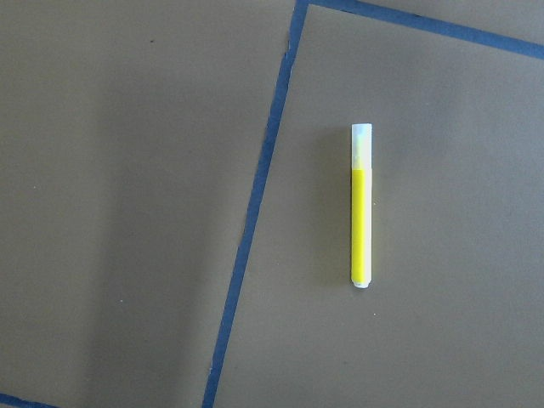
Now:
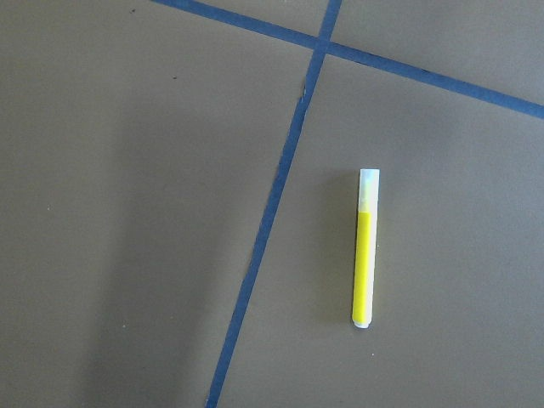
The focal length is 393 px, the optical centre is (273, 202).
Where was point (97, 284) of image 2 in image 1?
[90, 261]
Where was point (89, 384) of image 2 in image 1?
[92, 361]
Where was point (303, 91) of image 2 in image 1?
[288, 46]
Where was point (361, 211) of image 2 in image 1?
[355, 168]
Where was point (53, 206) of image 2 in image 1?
[38, 185]
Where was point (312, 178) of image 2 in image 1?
[302, 138]
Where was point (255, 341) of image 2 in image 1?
[255, 308]
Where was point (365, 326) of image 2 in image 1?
[365, 286]
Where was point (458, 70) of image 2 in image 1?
[450, 12]
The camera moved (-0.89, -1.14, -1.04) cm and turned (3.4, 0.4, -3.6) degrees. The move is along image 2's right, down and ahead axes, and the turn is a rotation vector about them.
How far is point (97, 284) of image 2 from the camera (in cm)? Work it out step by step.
Same point in image 1: (90, 261)
Lens distortion: small
With the camera's turn undone = (90, 261) rotated by (-3.4, -0.4, 3.6) degrees = (81, 273)
Shift in x = 81 - 97 = -16 px
Pixels from centre = 81 - 273 = -192 px
Depth = (focal length × move right - pixels from centre × move ahead) / shift = (393 × (-0.89) - (-192) × (-1.04)) / (-16) = (-349.77 - 199.68) / (-16) = -549.45 / (-16) = 34.3 cm
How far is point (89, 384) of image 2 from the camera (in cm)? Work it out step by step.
Same point in image 1: (92, 361)
Lens distortion: small
With the camera's turn undone = (92, 361) rotated by (-3.4, -0.4, 3.6) degrees = (73, 377)
Shift in x = 73 - 89 = -16 px
Pixels from centre = 73 - 273 = -200 px
Depth = (focal length × move right - pixels from centre × move ahead) / shift = (393 × (-0.89) - (-200) × (-1.04)) / (-16) = (-349.77 - 208) / (-16) = -557.77 / (-16) = 34.9 cm
